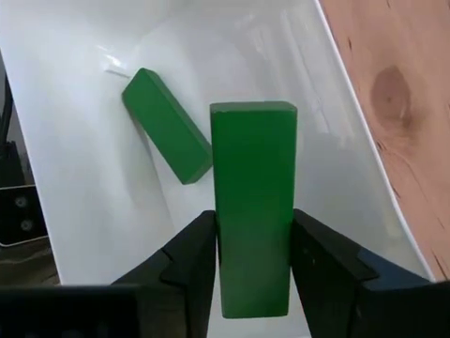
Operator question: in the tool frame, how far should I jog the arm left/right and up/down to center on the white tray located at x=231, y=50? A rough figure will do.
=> 1 cm left; 6 cm up
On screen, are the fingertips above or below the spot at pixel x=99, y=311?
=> Above
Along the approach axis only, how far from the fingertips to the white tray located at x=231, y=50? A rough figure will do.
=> 9 cm
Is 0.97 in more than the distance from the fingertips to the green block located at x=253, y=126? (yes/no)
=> No
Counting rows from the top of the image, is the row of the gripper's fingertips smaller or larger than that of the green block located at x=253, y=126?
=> Larger
